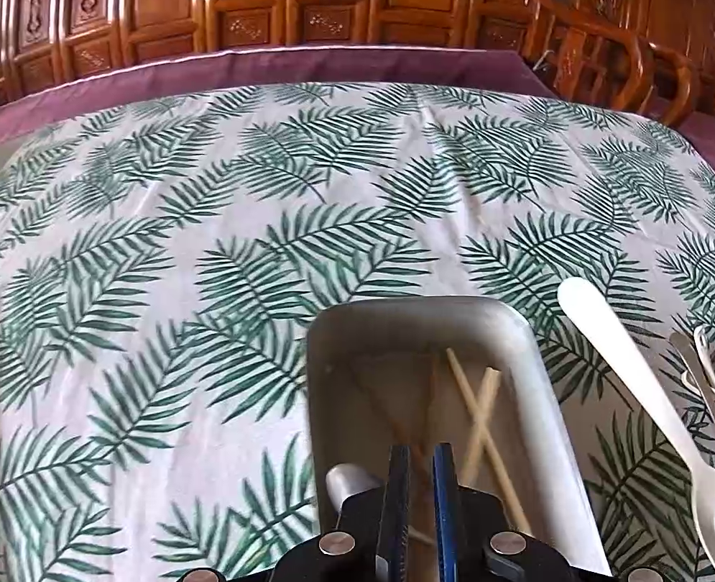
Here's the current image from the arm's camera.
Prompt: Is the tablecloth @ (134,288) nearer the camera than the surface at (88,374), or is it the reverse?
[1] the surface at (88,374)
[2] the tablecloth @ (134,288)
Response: [1]

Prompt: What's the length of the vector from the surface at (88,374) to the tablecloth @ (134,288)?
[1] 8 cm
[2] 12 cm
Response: [1]

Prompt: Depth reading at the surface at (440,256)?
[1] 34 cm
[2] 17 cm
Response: [1]

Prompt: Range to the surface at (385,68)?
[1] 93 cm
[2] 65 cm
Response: [1]

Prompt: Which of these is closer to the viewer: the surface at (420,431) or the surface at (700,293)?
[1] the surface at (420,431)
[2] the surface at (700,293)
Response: [1]

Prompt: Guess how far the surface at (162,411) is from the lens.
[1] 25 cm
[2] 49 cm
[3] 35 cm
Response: [1]

